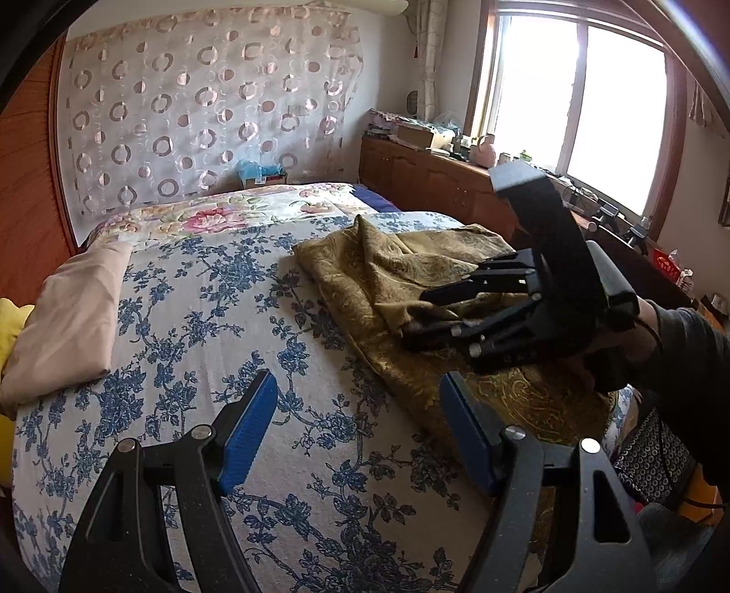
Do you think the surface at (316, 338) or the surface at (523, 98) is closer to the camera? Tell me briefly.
Going with the surface at (316, 338).
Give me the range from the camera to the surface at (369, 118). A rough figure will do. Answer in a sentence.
The camera is 1.9 m from the surface at (369, 118).
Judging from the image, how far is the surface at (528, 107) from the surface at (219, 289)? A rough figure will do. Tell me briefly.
Looks like 2.1 m.
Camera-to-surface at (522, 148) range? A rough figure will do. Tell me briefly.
About 1.4 m from the camera.
